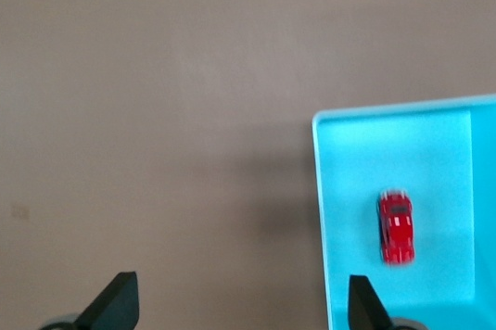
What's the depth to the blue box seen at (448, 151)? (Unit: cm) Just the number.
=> 51.4
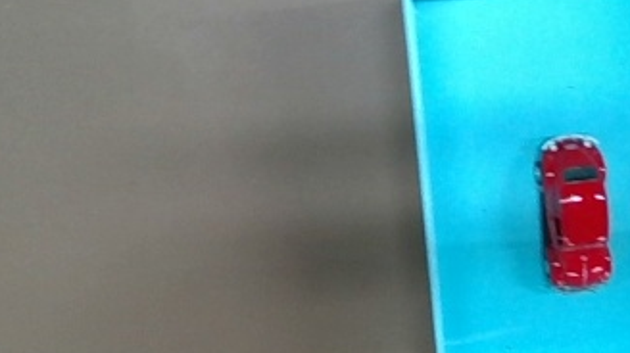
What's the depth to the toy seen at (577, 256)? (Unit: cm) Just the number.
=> 51.6
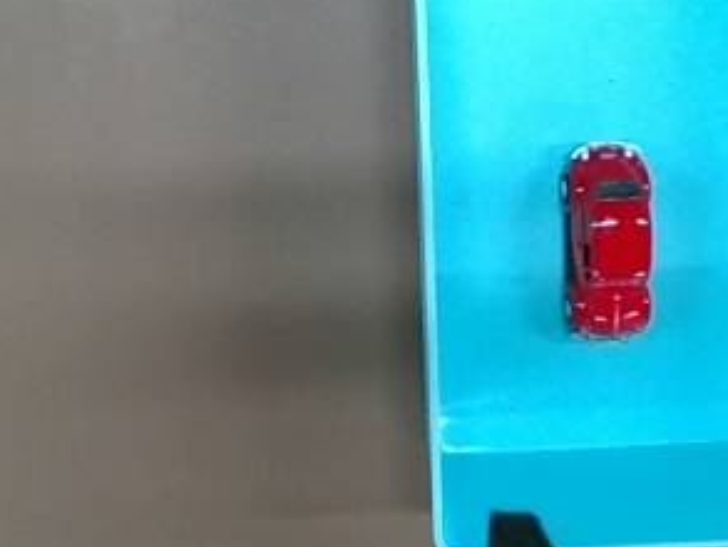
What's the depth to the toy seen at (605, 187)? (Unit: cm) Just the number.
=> 51.5
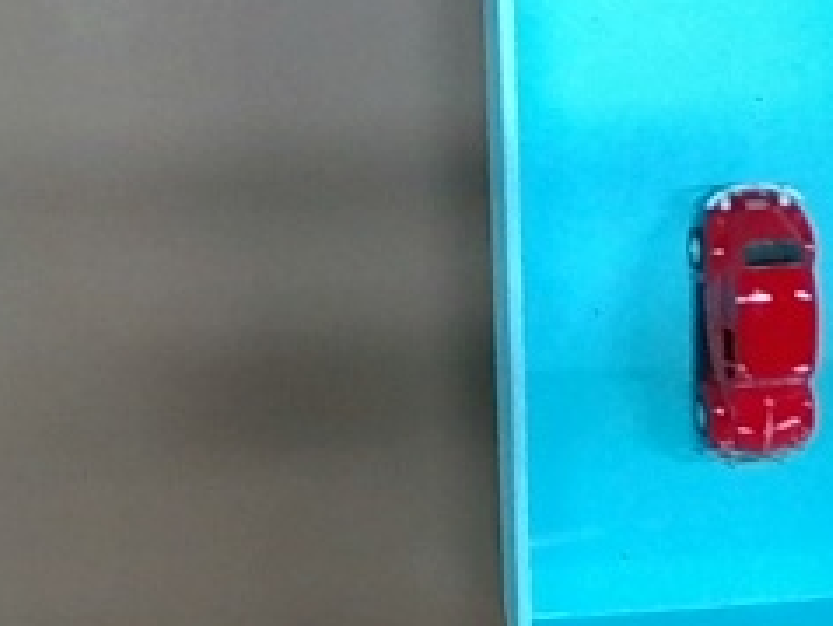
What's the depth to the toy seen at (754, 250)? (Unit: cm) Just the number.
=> 52.1
